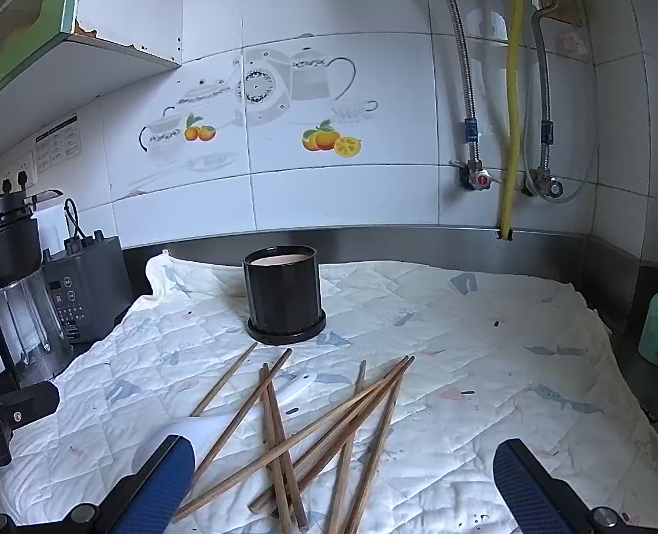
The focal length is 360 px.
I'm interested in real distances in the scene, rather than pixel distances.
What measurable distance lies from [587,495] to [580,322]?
0.996 ft

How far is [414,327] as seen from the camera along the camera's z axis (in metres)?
0.477

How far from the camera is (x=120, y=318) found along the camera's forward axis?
1.879ft

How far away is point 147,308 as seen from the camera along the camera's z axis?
61.1 centimetres

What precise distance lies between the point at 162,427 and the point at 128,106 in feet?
2.048

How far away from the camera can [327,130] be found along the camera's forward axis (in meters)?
0.579

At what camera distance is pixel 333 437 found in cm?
28.0

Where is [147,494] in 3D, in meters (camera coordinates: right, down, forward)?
(-0.045, 0.052, 0.064)

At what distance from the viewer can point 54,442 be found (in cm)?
27.0

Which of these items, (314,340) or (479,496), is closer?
(479,496)

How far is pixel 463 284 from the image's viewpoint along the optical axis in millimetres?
556

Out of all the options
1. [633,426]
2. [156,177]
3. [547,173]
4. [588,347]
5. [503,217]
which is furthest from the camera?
[156,177]

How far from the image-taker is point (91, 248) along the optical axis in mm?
515

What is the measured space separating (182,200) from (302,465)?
55.4 cm

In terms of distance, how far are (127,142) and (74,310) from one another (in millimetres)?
348

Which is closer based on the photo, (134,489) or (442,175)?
(134,489)

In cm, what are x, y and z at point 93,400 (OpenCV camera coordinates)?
(-29.4, 14.8, 34.4)

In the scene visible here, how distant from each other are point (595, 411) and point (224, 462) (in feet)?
1.204

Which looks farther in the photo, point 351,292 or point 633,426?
point 351,292

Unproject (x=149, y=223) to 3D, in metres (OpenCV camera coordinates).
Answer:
(-0.366, -0.103, 0.663)

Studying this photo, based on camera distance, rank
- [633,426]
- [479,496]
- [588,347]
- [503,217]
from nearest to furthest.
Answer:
[479,496]
[633,426]
[588,347]
[503,217]

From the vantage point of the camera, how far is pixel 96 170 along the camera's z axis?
0.637 meters

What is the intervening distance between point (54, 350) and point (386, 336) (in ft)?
1.709
